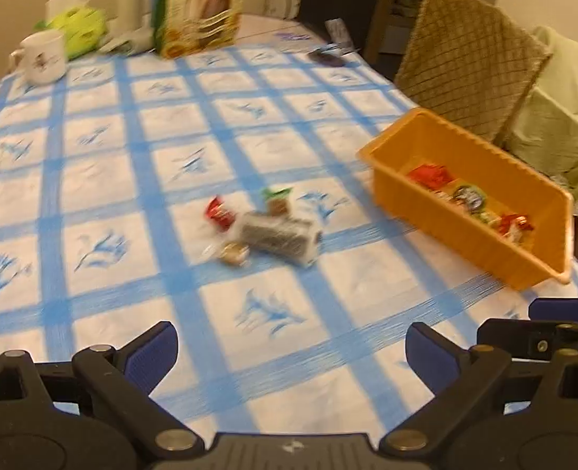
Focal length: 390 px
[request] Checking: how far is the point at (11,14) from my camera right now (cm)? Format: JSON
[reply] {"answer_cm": 97}
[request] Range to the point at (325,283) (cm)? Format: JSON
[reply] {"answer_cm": 37}
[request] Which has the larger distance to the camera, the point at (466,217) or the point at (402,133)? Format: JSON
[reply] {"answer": "point at (402,133)"}
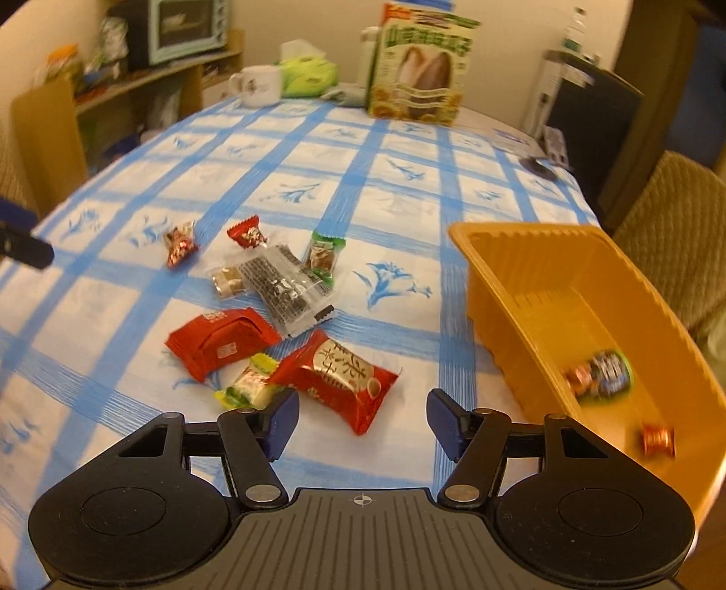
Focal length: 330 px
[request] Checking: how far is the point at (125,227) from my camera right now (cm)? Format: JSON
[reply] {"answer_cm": 29}
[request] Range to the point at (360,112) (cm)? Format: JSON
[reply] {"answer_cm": 60}
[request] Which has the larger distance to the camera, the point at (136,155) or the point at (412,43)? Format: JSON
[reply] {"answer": "point at (412,43)"}
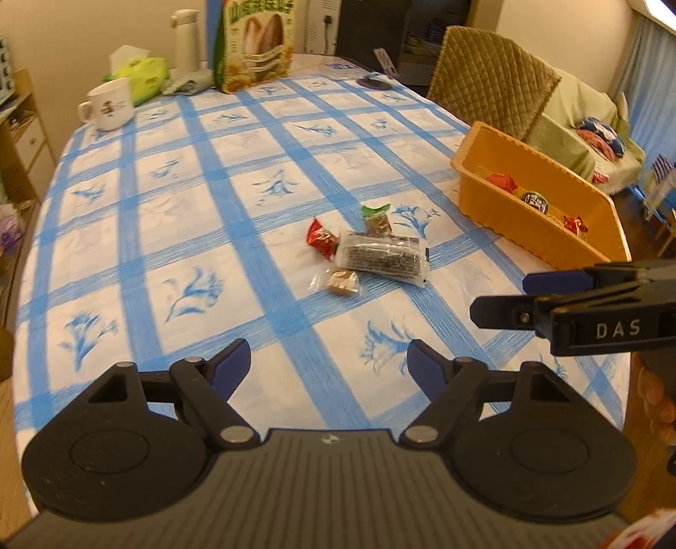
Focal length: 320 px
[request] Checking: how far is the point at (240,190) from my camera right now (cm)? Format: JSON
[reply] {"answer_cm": 35}
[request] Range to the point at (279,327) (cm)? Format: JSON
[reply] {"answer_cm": 24}
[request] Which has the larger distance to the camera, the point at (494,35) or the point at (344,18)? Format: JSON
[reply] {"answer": "point at (344,18)"}
